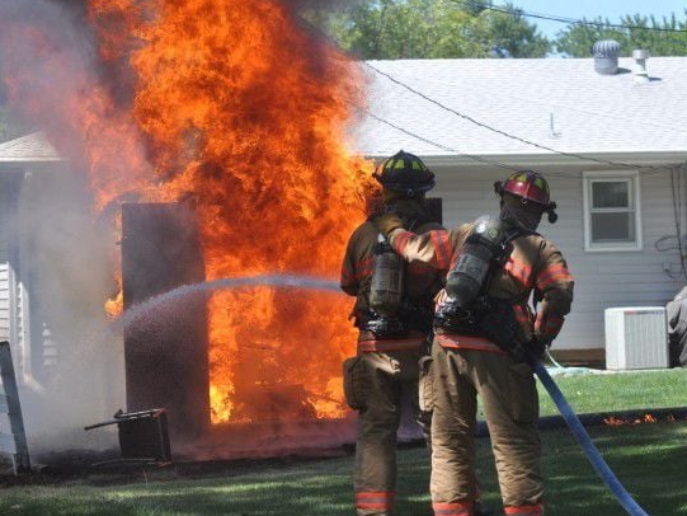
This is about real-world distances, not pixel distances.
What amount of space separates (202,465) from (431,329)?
11.0 feet

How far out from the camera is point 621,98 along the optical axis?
70.4 ft

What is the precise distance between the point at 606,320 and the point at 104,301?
23.3ft

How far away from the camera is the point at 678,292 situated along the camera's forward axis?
18972 mm

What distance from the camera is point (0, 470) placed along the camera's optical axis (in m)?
9.77

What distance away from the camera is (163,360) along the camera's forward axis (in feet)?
33.1

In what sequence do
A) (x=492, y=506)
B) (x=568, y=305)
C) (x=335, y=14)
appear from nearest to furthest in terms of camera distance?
(x=568, y=305) → (x=492, y=506) → (x=335, y=14)

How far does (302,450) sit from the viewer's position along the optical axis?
10.1 metres

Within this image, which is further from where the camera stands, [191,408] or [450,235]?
[191,408]

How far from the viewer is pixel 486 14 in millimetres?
60328

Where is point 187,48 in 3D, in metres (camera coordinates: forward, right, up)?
(10.78, -1.34, 1.79)

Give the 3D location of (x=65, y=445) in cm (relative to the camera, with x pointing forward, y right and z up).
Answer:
(1096, -243, -164)

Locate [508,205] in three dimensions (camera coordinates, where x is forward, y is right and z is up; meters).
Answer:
(6.29, 0.82, 0.26)

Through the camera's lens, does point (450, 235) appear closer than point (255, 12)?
Yes

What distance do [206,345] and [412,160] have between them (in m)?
3.71

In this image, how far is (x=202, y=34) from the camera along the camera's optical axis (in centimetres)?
1079

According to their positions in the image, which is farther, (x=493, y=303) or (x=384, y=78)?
(x=384, y=78)

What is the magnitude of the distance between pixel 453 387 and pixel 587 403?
7.41m

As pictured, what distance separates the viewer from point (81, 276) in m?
16.8

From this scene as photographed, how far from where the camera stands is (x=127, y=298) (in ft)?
33.0

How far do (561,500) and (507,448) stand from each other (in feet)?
5.96

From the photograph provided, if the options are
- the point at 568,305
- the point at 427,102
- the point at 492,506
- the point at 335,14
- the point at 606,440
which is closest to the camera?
the point at 568,305

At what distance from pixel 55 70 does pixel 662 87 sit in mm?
13274
